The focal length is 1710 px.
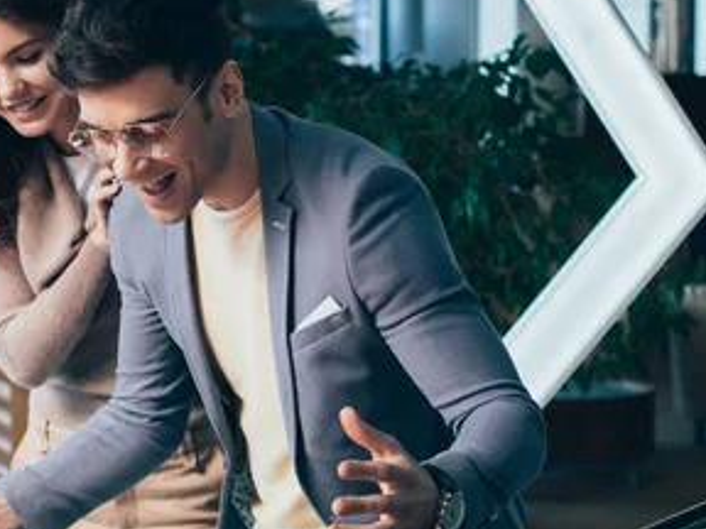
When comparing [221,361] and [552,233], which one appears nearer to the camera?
[221,361]

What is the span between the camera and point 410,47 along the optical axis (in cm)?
558

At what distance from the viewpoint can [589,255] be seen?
275cm

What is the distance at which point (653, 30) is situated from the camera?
10.6m

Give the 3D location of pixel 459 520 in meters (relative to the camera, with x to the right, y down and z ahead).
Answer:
(0.10, 0.23, 1.53)

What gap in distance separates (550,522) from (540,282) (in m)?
1.44

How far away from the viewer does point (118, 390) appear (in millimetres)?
1953

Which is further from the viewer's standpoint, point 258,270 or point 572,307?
point 572,307

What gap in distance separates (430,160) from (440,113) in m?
0.13

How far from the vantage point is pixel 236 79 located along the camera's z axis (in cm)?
176

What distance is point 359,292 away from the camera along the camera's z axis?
1708 mm

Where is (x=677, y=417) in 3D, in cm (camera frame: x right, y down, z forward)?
(142, 67, 748)

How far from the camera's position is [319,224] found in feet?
5.63

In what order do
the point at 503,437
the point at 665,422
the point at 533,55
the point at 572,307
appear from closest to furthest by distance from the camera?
the point at 503,437
the point at 572,307
the point at 533,55
the point at 665,422

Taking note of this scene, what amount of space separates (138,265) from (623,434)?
4496 mm

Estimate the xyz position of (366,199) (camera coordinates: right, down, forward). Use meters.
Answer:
(0.01, -0.06, 1.71)

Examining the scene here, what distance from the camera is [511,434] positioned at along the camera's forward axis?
1.61 metres

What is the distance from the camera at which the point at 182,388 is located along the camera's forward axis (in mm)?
1941

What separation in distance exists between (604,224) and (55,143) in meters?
0.97

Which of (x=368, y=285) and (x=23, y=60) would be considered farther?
(x=23, y=60)

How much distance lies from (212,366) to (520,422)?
375 millimetres

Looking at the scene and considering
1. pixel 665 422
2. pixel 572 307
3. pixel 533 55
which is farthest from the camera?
pixel 665 422

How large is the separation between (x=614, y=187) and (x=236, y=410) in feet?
9.00
